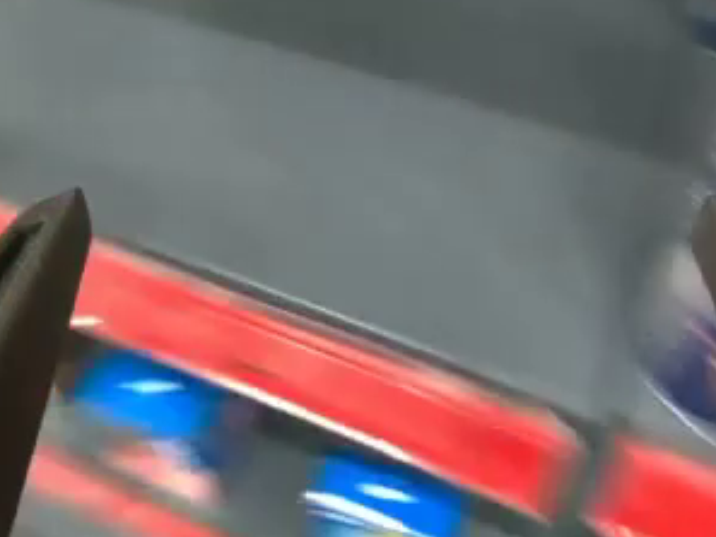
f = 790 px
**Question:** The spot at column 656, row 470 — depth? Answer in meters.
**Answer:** 0.283

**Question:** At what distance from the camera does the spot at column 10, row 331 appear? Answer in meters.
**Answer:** 0.092

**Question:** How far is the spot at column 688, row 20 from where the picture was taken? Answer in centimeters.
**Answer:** 40.9

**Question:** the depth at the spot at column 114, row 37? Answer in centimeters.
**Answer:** 40.9

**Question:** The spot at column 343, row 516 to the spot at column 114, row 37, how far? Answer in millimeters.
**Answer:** 347

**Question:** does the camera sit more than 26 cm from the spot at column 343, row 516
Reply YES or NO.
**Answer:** YES

